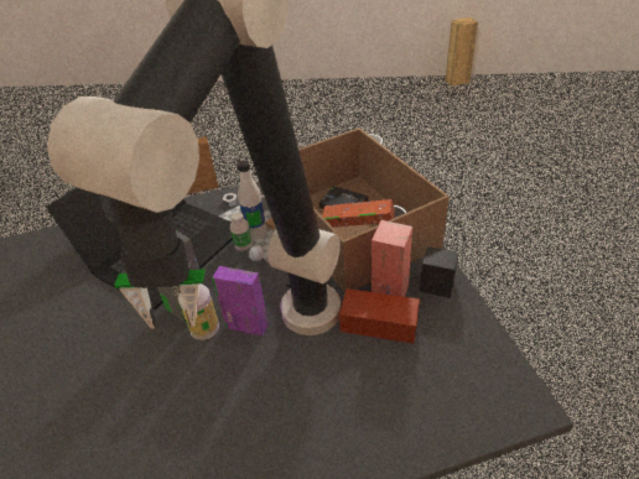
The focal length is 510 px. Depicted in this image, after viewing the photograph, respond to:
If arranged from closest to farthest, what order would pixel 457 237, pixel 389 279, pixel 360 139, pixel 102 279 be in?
1. pixel 389 279
2. pixel 102 279
3. pixel 360 139
4. pixel 457 237

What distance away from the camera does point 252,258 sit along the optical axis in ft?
4.361

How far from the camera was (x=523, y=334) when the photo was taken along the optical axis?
7.443 feet

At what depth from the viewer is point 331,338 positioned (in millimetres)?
1152

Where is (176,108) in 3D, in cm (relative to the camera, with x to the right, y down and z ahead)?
(-15.7, -14.4, 56.1)

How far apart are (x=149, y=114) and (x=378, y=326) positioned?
2.427 ft

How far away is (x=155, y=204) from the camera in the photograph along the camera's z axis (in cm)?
54.5

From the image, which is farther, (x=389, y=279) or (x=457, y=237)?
(x=457, y=237)

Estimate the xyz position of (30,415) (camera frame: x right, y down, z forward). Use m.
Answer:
(-0.587, 0.357, 1.059)

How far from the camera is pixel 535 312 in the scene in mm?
2355

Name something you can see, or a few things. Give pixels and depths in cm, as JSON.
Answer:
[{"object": "box", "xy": [390, 259], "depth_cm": 111.1}, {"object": "bottle", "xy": [250, 202], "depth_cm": 133.0}]

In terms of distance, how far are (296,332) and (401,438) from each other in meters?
0.327

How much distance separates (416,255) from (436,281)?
0.127 meters

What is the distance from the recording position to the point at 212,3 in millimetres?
592

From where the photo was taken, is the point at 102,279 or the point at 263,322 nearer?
the point at 263,322

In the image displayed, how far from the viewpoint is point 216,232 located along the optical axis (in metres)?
1.431

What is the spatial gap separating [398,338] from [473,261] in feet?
5.307

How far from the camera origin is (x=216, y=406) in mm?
1046
